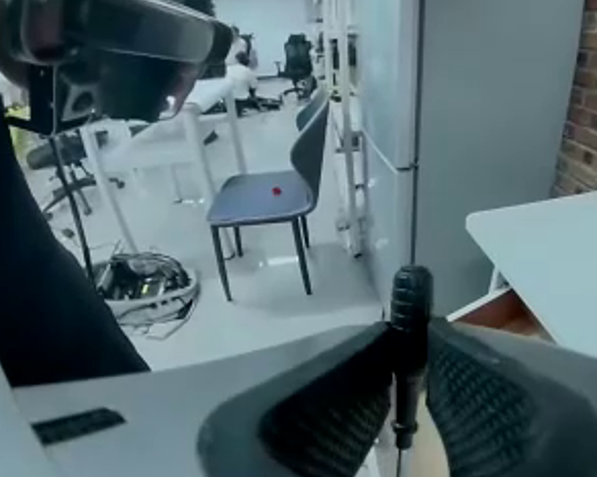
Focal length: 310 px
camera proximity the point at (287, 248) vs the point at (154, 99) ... the point at (154, 99)
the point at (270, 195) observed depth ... 121.8 cm
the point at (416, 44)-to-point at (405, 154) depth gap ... 14.8 cm
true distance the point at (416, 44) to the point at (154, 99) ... 53.8 cm
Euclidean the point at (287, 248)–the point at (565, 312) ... 141.8 cm
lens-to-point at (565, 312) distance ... 24.5 cm
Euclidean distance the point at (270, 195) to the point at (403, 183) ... 62.3 cm
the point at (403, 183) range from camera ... 70.9 cm
